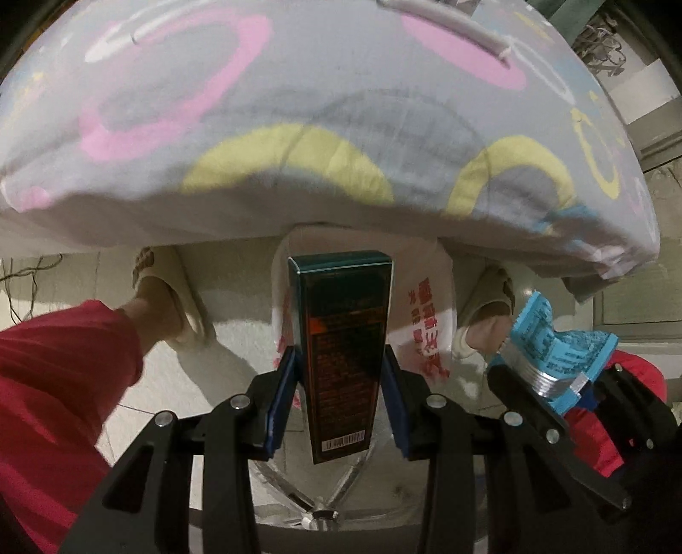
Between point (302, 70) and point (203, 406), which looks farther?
point (203, 406)

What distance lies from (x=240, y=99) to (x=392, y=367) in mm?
123

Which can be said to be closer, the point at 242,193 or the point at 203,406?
the point at 242,193

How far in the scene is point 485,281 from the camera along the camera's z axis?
0.549 m

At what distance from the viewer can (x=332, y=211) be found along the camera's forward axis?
0.402ft

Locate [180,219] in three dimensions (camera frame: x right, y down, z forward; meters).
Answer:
(-0.081, -0.034, 0.114)

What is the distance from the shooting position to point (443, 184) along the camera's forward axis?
10.7 cm

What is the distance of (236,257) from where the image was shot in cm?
49.1

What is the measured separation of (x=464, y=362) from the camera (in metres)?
0.556

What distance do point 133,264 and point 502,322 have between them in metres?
0.815

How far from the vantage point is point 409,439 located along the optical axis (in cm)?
6.4

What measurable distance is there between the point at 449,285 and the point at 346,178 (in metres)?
0.279

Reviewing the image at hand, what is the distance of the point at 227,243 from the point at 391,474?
649 mm

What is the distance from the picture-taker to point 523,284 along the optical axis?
0.599 metres

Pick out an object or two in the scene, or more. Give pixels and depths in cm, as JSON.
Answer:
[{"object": "dark green carton", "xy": [341, 341], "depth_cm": 9.6}, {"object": "white plastic bag", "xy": [422, 315], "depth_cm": 38.8}, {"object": "bed", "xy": [298, 107], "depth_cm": 8.3}]

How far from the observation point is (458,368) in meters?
0.551

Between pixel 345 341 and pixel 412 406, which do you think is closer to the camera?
pixel 412 406

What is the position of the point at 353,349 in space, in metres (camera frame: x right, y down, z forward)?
(0.006, 0.025, 0.099)
